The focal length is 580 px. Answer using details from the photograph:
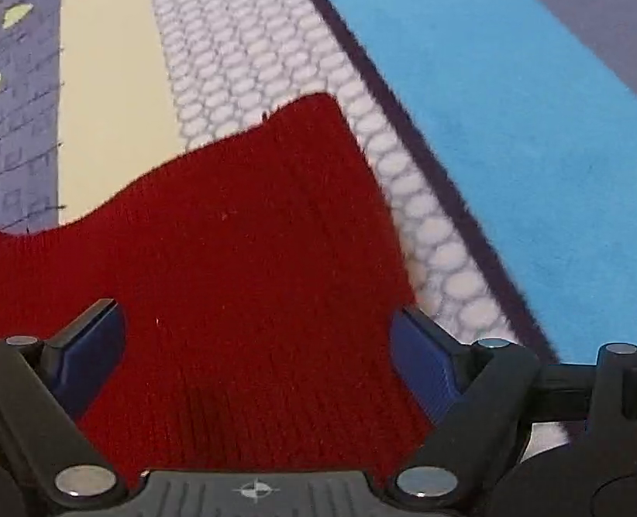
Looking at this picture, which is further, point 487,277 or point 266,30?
point 266,30

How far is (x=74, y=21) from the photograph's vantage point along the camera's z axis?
1.448 ft

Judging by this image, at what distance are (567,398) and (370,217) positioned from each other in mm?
138

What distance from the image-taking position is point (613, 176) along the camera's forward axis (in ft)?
0.74

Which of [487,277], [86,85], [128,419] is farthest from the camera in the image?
[86,85]

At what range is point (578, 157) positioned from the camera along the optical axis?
0.767 feet

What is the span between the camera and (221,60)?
1.125ft

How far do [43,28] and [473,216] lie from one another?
16.88 inches

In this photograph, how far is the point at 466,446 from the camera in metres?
0.07

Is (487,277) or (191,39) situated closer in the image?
(487,277)

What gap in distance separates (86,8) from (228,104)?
0.23 meters

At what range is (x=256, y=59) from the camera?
13.05 inches

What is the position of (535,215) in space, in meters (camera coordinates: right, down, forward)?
(0.090, -0.016, 0.229)

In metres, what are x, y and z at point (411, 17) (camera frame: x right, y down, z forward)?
(0.055, -0.134, 0.306)

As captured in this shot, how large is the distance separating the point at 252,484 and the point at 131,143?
0.31 meters

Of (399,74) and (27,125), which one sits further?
(27,125)

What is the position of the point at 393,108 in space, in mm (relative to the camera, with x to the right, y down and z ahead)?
(38, -73, 279)

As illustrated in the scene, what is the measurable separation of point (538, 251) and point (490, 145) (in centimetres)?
5.8

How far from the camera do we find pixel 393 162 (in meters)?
0.26

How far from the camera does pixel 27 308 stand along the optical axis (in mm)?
236

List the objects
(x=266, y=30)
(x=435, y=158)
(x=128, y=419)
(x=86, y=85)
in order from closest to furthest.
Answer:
(x=128, y=419)
(x=435, y=158)
(x=266, y=30)
(x=86, y=85)

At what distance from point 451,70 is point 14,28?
1.444ft

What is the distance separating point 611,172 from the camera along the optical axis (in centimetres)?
22.5
